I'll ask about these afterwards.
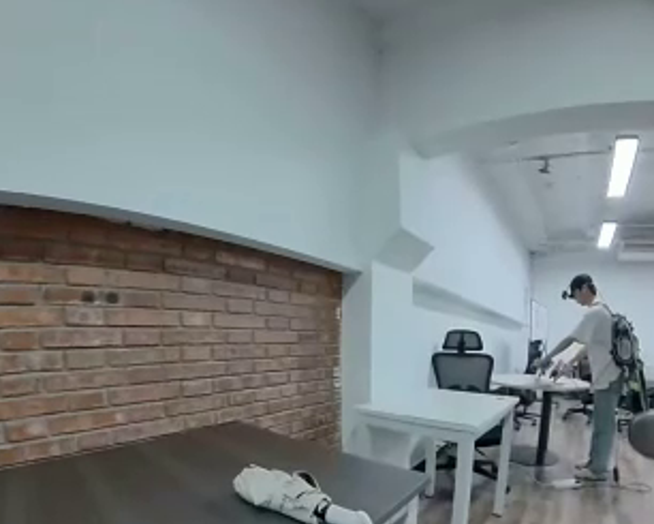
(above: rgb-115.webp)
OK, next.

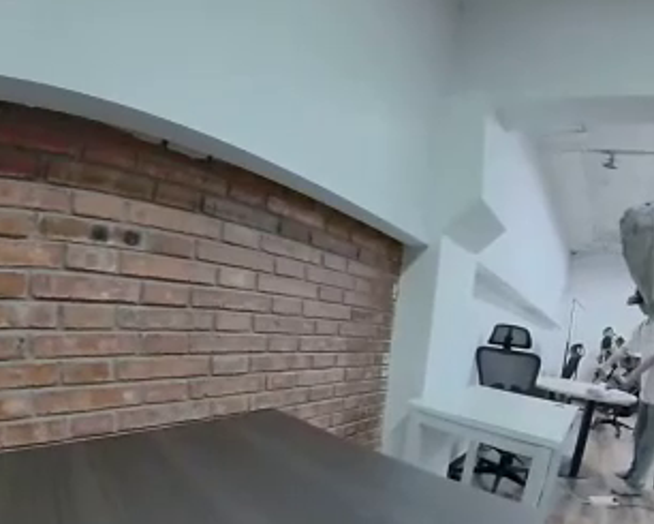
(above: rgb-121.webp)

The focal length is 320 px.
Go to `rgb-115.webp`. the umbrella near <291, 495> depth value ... 0.47 meters
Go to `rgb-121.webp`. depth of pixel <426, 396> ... 1.28 meters
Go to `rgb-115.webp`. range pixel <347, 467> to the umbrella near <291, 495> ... 0.28 meters
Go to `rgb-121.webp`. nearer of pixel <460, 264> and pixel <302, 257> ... pixel <302, 257>
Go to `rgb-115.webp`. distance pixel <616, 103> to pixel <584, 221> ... 4.77 meters
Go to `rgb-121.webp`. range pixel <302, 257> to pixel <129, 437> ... 0.72 meters
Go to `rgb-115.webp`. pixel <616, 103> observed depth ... 1.16 meters
